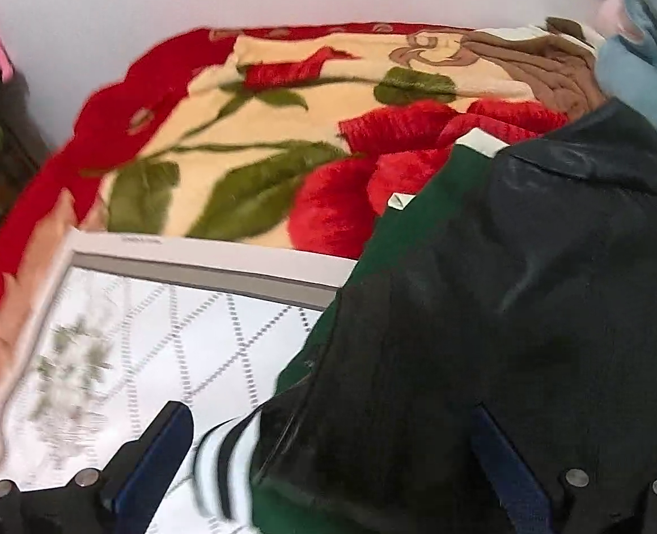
point (306, 177) z distance from camera (centimetres):
33.1
3D dist point (60, 276) to point (306, 177) (centimetres):
29.8
point (280, 207) depth (from camera) (centimetres):
31.5
